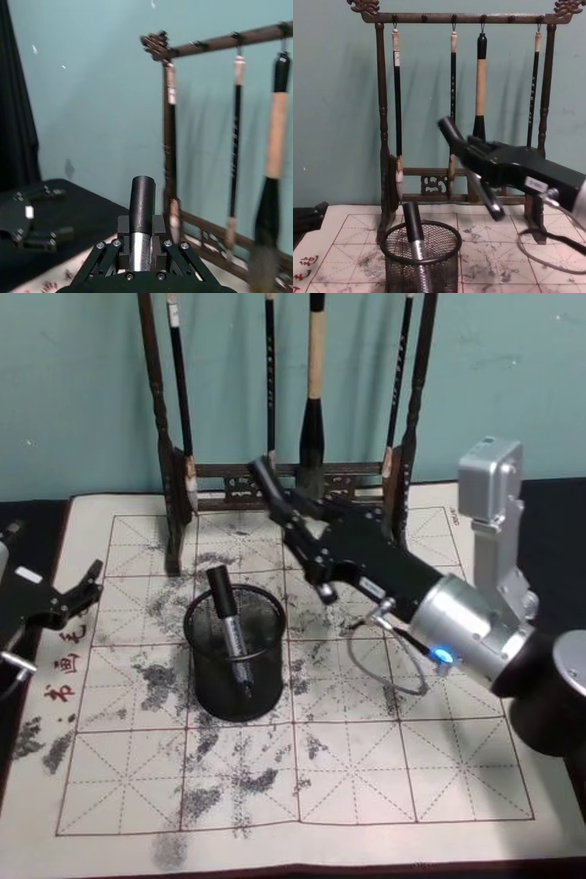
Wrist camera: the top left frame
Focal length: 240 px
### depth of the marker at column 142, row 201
about 170 mm

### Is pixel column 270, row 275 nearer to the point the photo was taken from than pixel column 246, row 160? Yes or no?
yes

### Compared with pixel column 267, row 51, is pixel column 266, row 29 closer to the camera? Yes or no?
yes

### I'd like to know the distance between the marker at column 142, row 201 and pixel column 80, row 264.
about 314 mm

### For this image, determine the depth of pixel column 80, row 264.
about 411 mm

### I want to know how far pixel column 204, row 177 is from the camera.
about 448 mm

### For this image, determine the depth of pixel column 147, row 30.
about 466 mm

